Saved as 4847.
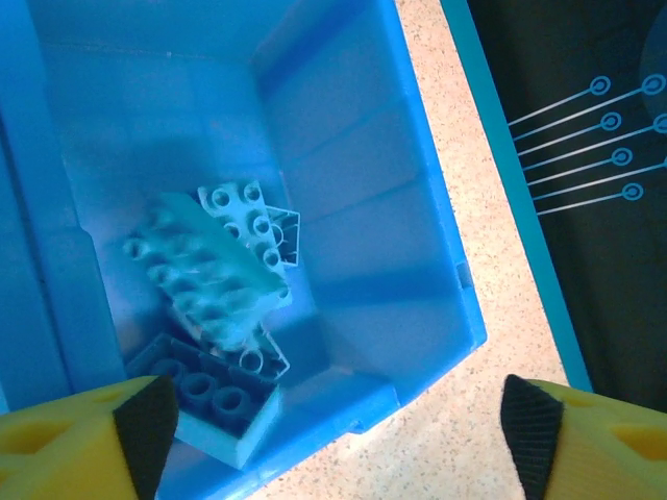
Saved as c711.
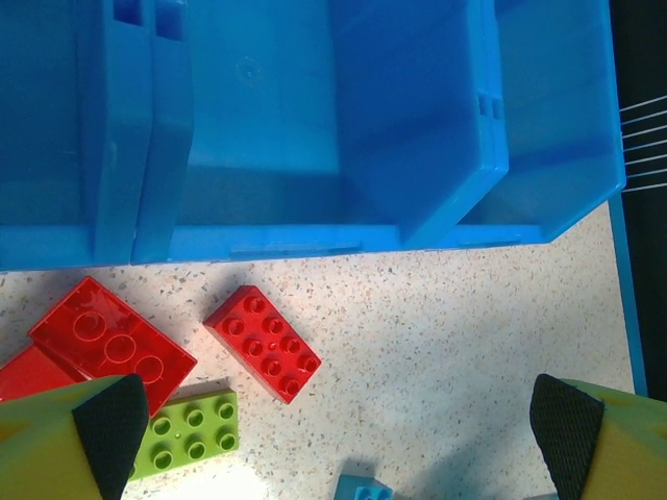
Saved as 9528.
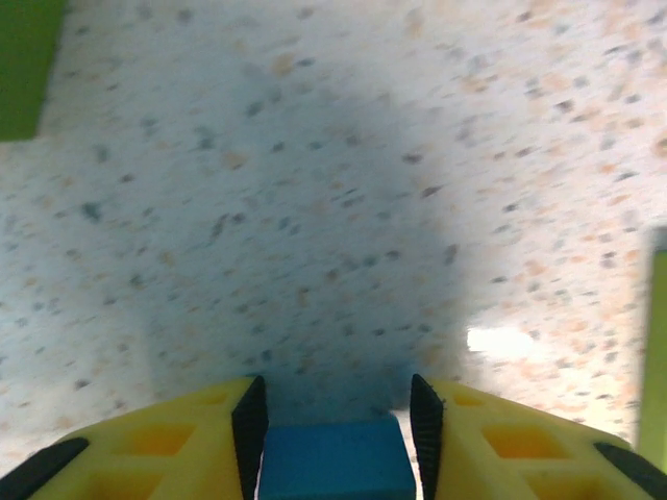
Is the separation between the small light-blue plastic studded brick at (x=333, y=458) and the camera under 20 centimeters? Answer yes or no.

yes

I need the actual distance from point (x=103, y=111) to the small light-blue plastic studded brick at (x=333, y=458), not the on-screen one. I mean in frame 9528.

roughly 8 centimeters

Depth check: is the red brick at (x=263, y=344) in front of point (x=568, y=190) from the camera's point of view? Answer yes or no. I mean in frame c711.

yes

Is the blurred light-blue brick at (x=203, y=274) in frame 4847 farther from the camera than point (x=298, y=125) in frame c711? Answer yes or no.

no

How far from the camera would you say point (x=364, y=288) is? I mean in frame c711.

roughly 29 centimeters

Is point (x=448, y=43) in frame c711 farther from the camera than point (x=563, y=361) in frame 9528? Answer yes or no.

yes

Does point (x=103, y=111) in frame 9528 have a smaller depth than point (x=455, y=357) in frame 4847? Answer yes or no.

yes

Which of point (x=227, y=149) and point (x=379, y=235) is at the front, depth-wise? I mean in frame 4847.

point (x=379, y=235)

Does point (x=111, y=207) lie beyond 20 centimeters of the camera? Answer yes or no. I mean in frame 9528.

no

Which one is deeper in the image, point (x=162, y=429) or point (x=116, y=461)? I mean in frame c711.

point (x=162, y=429)

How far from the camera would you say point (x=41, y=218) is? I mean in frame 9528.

roughly 8 centimeters

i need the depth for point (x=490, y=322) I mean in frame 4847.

roughly 37 centimeters

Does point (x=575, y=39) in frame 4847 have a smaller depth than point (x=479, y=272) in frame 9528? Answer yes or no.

no

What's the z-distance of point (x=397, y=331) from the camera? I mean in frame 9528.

roughly 9 centimeters

